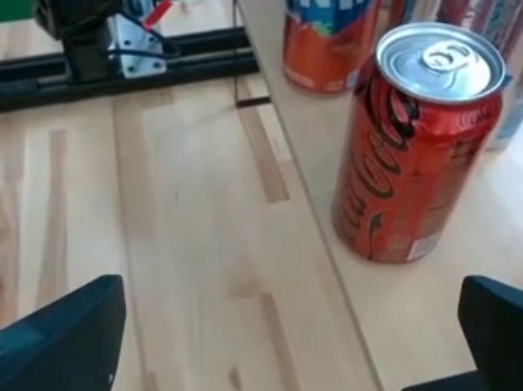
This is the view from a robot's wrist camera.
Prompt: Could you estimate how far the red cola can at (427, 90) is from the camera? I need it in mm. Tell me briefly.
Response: Roughly 202 mm.

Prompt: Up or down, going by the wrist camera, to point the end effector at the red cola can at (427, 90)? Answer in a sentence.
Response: Head up to aim at the red cola can at (427, 90).

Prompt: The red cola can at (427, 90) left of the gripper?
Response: No

